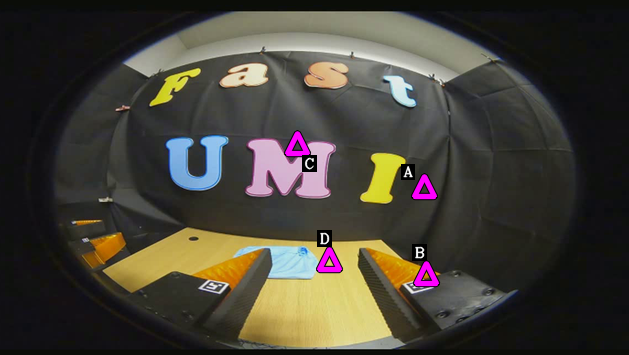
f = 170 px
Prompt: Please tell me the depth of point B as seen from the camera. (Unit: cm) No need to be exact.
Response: roughly 7 cm

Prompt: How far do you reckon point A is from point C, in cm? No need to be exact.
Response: roughly 69 cm

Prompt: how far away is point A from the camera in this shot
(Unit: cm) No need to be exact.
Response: roughly 75 cm

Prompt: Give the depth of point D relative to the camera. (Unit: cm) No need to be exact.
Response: roughly 62 cm

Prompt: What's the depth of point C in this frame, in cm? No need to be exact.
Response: roughly 65 cm

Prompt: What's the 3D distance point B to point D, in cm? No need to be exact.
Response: roughly 63 cm

